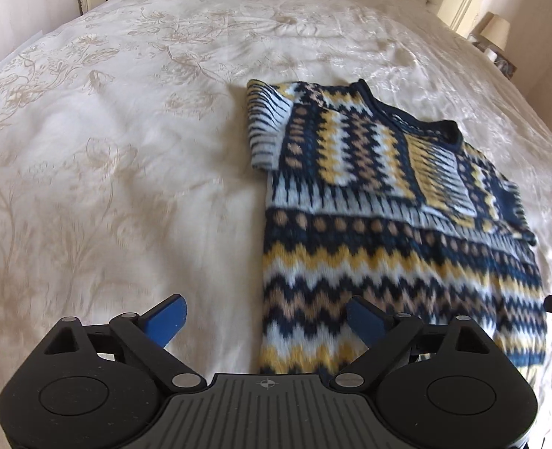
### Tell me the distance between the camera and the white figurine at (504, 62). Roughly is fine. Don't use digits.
no white figurine in view

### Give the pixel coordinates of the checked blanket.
not in frame

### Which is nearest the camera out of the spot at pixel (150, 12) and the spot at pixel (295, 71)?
the spot at pixel (295, 71)

